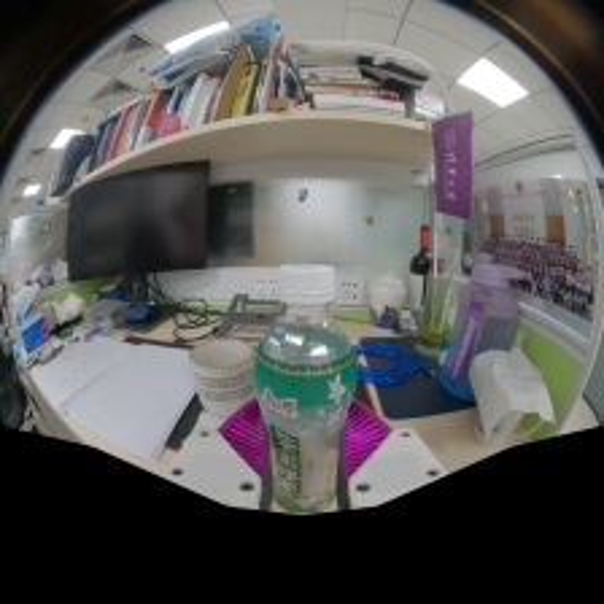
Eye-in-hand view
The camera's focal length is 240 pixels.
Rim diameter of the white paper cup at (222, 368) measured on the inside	8 cm
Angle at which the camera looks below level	16°
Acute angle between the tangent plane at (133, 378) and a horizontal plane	1°
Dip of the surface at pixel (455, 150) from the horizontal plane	88°
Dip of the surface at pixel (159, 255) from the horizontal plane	89°
